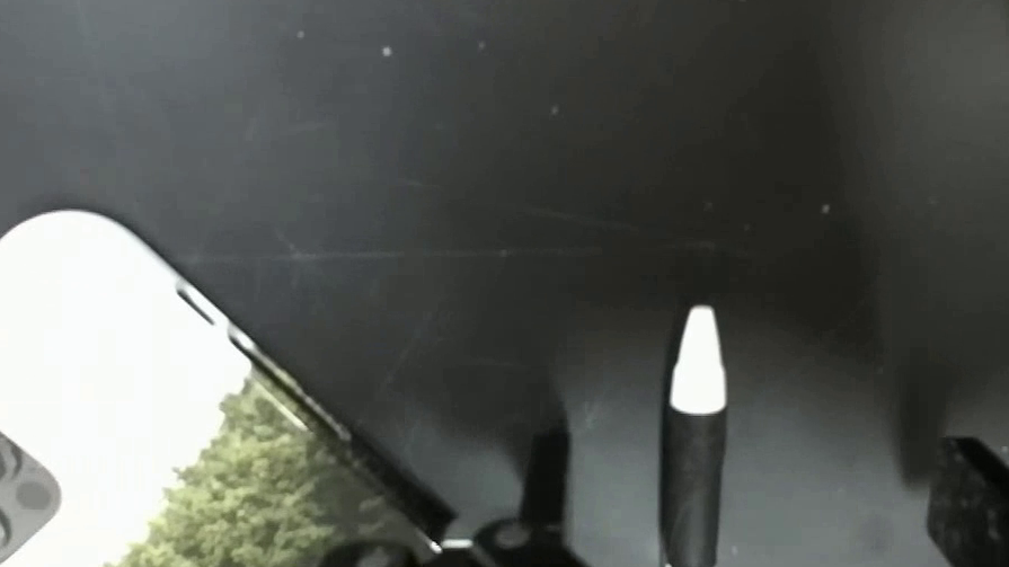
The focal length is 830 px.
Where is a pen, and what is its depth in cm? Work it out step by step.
Pixel: (695, 476)
Edge pixels: (660, 472), (722, 474)
Span in pixels = √((722 − 660)² + (474 − 472)²) = 62 px
Physical span ≈ 1.2 cm
Distance from the camera = focal length × physical span / span in pixels = 830 × 1.2 / 62 = 16.1 cm
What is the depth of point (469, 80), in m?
0.139
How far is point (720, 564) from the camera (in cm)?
17.8
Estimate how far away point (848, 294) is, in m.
0.159
